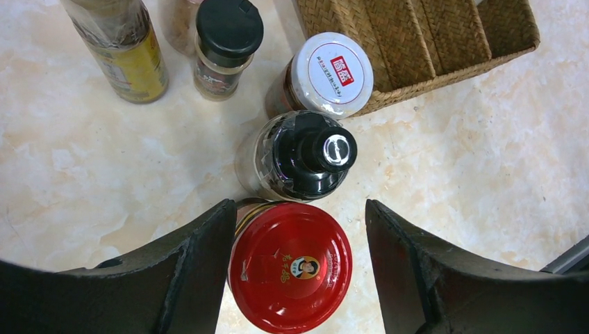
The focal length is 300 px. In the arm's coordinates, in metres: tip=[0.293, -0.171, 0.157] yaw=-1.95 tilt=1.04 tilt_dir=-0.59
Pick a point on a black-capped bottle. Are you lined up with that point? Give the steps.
Black-capped bottle: at (295, 160)
Where the gripper would land if it went straight down: (296, 206)
Error right in the image ~ 0.006 m
Error up in the image ~ 0.026 m
Image right, in the arm's axes = (cos(yaw), sin(yaw)) = (cos(-1.95), sin(-1.95)) = (-0.370, -0.929)
Image up, in the arm's axes = (-sin(yaw), cos(yaw)) = (0.929, -0.370)
Move = error right * image right + error up * image up = 0.006 * (-0.370, -0.929) + 0.026 * (0.929, -0.370) = (0.022, -0.015) m
New position = tip + move = (0.293, -0.171) + (0.022, -0.015) = (0.315, -0.186) m
Length of the move = sqrt(0.022**2 + (-0.015)**2) = 0.027 m
Lined up (within 0.02 m)? 0.027 >= 0.02, so no
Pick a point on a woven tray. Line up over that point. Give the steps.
Woven tray: at (434, 42)
Where the gripper would land if it went straight down: (296, 206)
Error right in the image ~ 0.221 m
Error up in the image ~ 0.202 m
Image right, in the arm's axes = (cos(yaw), sin(yaw)) = (cos(-1.95), sin(-1.95)) = (-0.370, -0.929)
Image up, in the arm's axes = (-sin(yaw), cos(yaw)) = (0.929, -0.370)
Move = error right * image right + error up * image up = 0.221 * (-0.370, -0.929) + 0.202 * (0.929, -0.370) = (0.106, -0.280) m
New position = tip + move = (0.293, -0.171) + (0.106, -0.280) = (0.399, -0.451) m
Length of the move = sqrt(0.106**2 + (-0.280)**2) = 0.299 m
Lined up already (within 0.02 m)? 0.299 >= 0.02, so no
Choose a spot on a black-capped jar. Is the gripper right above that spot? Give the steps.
Black-capped jar: at (230, 26)
Where the gripper would land if it went straight down: (296, 206)
Error right in the image ~ -0.035 m
Error up in the image ~ 0.107 m
Image right, in the arm's axes = (cos(yaw), sin(yaw)) = (cos(-1.95), sin(-1.95)) = (-0.370, -0.929)
Image up, in the arm's axes = (-sin(yaw), cos(yaw)) = (0.929, -0.370)
Move = error right * image right + error up * image up = -0.035 * (-0.370, -0.929) + 0.107 * (0.929, -0.370) = (0.112, -0.007) m
New position = tip + move = (0.293, -0.171) + (0.112, -0.007) = (0.405, -0.178) m
Length of the move = sqrt(0.112**2 + (-0.007)**2) = 0.112 m
Lined up (within 0.02 m)? 0.112 >= 0.02, so no
